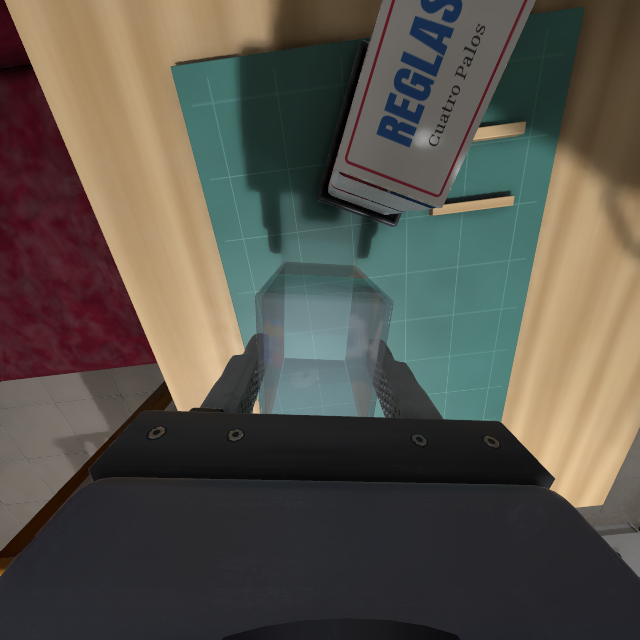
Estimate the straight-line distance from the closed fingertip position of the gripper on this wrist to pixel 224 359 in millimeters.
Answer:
160

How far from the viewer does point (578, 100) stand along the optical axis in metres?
0.197

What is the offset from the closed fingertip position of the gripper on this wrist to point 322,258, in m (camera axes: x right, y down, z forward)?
(0.003, -0.078, 0.067)

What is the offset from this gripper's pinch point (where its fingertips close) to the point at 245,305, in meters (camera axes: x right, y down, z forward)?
(-0.074, -0.034, 0.083)

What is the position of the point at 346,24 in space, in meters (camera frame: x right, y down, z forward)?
(0.019, -0.217, 0.178)

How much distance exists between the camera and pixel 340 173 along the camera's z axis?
0.120 meters

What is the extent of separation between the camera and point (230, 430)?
0.219ft

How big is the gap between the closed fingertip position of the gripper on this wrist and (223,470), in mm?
110

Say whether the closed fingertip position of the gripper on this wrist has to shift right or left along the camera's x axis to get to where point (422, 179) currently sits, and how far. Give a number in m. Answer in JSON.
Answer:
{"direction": "right", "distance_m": 0.051}

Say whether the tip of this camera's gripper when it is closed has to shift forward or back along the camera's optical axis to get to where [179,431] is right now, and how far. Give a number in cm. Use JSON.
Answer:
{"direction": "back", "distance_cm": 9.7}

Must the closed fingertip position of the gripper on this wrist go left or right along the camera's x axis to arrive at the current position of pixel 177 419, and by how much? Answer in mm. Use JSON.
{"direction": "left", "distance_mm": 40}

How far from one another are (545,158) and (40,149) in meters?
0.860

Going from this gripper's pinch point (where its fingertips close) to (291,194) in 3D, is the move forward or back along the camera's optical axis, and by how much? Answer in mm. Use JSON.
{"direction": "forward", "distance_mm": 47}

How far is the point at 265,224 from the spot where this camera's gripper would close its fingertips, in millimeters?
129

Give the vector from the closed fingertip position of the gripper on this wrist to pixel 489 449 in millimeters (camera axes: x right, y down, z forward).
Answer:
(47, 16, -97)

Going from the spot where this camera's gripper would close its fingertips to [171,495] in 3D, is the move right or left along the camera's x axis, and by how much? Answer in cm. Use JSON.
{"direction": "left", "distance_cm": 2.9}

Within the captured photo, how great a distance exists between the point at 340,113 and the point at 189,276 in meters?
0.193

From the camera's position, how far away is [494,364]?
278 mm

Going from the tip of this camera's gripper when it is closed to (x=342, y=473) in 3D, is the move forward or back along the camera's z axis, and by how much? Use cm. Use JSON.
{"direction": "back", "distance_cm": 10.6}

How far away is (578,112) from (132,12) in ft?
1.157
